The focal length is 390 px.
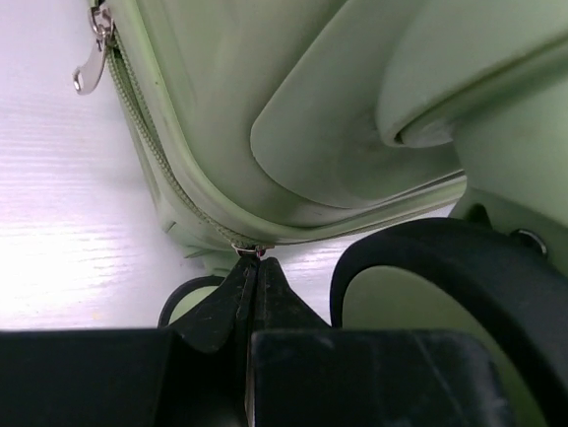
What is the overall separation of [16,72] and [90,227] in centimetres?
10.5

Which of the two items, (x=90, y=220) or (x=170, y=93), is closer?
(x=170, y=93)

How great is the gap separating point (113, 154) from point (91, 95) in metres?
0.041

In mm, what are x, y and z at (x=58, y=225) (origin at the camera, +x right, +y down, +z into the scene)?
(-132, 7, 220)

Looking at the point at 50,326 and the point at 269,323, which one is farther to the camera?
the point at 50,326

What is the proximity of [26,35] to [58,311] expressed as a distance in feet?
0.562

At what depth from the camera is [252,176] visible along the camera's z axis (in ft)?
0.404

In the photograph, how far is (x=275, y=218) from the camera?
13.8cm

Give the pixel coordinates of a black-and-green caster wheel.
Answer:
(451, 306)

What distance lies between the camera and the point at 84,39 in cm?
25.2

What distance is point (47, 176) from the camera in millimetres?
224

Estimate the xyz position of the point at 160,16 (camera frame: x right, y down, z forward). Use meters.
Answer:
(-0.038, -0.061, 0.118)

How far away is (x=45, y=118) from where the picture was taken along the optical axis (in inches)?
9.09

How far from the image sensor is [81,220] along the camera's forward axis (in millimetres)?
226

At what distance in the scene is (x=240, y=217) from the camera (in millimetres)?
133

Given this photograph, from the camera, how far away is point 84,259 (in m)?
0.222

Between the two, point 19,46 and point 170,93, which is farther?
point 19,46

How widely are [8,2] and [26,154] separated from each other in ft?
0.330
